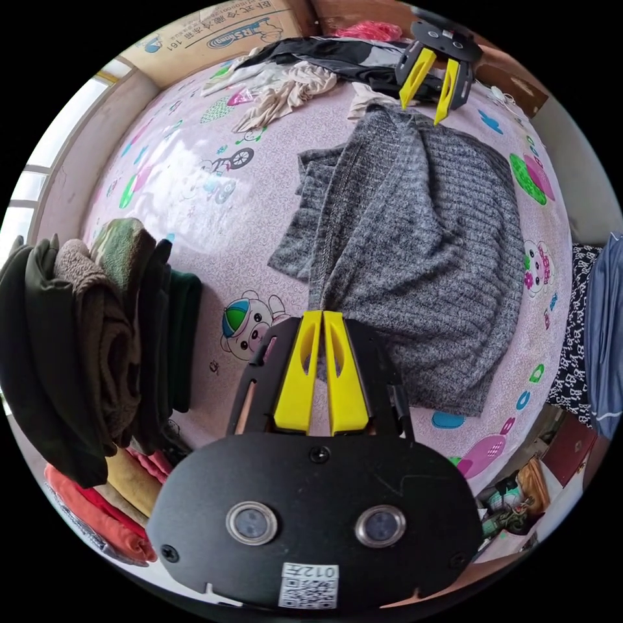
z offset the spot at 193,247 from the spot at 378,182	72 mm
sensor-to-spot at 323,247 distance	233 mm
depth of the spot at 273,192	257 mm
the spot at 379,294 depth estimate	224 mm
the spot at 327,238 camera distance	234 mm
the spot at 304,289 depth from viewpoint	251 mm
